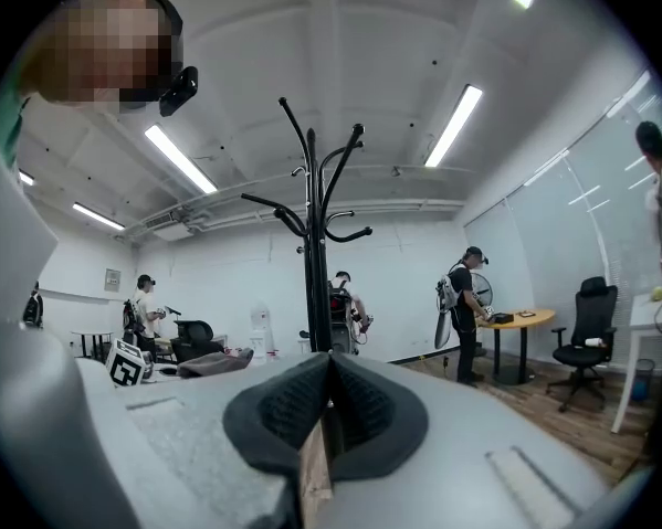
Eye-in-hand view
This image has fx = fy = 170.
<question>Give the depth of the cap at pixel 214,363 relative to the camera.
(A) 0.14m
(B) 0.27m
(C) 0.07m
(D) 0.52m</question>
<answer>B</answer>
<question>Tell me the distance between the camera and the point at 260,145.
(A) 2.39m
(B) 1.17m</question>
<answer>A</answer>
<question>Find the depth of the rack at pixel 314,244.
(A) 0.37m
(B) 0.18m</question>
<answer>A</answer>
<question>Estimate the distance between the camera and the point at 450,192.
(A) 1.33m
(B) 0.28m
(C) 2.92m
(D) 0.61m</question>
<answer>C</answer>
